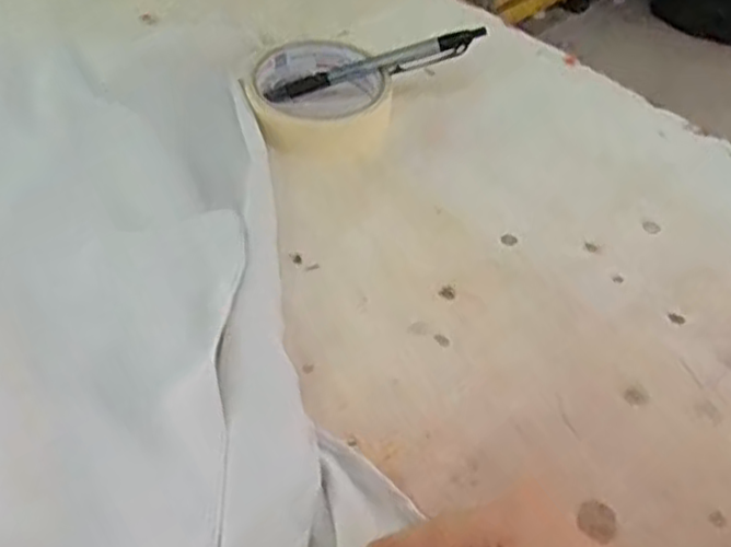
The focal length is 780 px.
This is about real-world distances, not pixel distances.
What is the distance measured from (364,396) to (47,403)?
0.450 ft

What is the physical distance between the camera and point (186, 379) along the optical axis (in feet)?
1.122

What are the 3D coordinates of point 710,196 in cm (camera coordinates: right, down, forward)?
(19.8, -4.4, 45.0)

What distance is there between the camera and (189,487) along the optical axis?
0.310 meters

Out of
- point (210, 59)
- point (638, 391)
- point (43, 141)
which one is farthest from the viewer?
point (210, 59)

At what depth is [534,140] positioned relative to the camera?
1.553ft

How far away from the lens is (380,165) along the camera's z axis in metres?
0.453

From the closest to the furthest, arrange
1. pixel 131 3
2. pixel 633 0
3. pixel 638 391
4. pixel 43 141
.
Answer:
pixel 638 391 → pixel 43 141 → pixel 131 3 → pixel 633 0

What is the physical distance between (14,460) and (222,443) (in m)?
0.082

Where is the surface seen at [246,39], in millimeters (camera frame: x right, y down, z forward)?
(-78, -153, 513)

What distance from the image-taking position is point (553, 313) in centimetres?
39.4

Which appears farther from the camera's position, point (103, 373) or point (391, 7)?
point (391, 7)

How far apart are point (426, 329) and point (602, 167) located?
0.530 feet

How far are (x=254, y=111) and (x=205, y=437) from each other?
0.708 feet

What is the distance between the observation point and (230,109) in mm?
463

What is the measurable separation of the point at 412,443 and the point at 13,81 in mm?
324

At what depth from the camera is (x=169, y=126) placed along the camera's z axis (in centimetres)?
45.5

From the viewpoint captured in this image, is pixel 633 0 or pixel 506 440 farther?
pixel 633 0

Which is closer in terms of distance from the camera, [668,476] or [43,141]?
[668,476]

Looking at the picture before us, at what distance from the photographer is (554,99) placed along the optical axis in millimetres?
493

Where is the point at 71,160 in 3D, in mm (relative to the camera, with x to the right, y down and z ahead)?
(-162, -63, 432)

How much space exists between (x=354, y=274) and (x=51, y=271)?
149mm

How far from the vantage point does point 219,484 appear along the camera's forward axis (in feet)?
1.021
